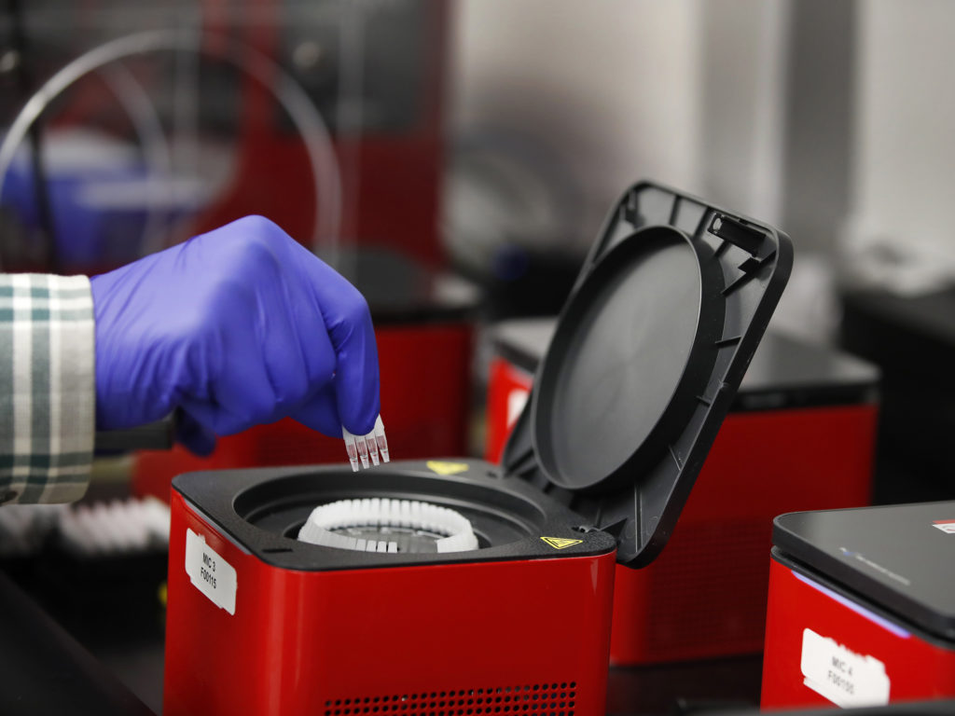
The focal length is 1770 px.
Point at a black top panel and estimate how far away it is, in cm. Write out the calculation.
Location: (436, 480)
Opposite edges: (173, 488), (612, 542)
Size in pixels = sqrt((612 - 173)^2 + (542 - 488)^2) = 442 px
True size: about 19.8 cm
Depth = focal length * true size / size in pixels = 1770 * 19.8 / 442 = 79.3 cm
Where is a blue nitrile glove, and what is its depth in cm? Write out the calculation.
Location: (234, 337)
Opposite edges: (96, 331), (374, 346)
Size in pixels = sqrt((374 - 96)^2 + (346 - 331)^2) = 278 px
True size: about 11.3 cm
Depth = focal length * true size / size in pixels = 1770 * 11.3 / 278 = 71.9 cm
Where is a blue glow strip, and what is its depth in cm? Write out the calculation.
Location: (853, 606)
Opposite edges: (790, 571), (910, 636)
Size in pixels = sqrt((910 - 790)^2 + (636 - 571)^2) = 136 px
True size: about 5.1 cm
Depth = focal length * true size / size in pixels = 1770 * 5.1 / 136 = 66.4 cm
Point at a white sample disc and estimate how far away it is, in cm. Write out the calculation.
Location: (388, 526)
Opposite edges: (304, 524), (472, 530)
Size in pixels = sqrt((472 - 304)^2 + (530 - 524)^2) = 168 px
True size: about 7.4 cm
Depth = focal length * true size / size in pixels = 1770 * 7.4 / 168 = 78.0 cm
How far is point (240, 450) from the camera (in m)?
1.04
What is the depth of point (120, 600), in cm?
93.3
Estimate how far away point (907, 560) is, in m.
0.67
